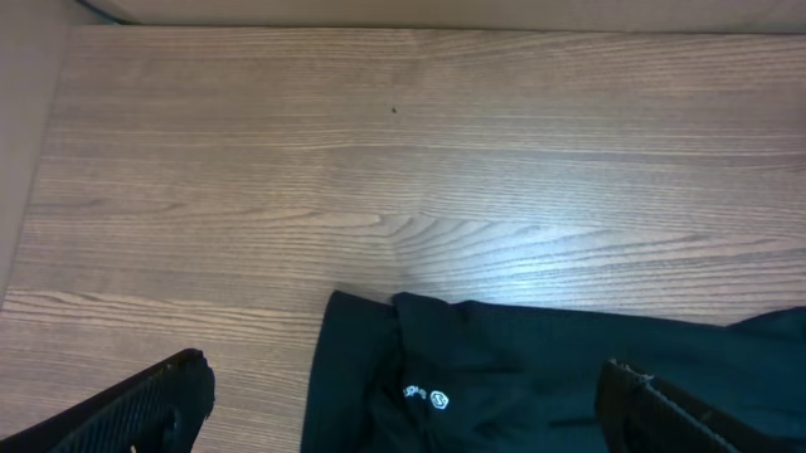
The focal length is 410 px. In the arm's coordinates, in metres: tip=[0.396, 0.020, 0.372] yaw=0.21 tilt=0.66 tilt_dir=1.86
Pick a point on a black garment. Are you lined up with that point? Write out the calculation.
Black garment: at (510, 359)
Spot straight below the gripper: (421, 326)
Offset right in the image ≈ 0.095 m
Offset up in the image ≈ -0.034 m
Image right, in the arm's axes = (cos(yaw), sin(yaw)) = (cos(0.21), sin(0.21)) = (0.978, 0.208)
Image up, in the arm's axes = (-sin(yaw), cos(yaw)) = (-0.208, 0.978)
Move = offset right × image right + offset up × image up = 0.095 × (0.978, 0.208) + (-0.034) × (-0.208, 0.978) = (0.100, -0.013) m
New position = tip + move = (0.396, 0.020) + (0.100, -0.013) = (0.496, 0.007) m
Length of the move = √(0.100² + (-0.013)²) = 0.101 m
Lined up (within 0.02 m)? 0.101 ≥ 0.02, so no
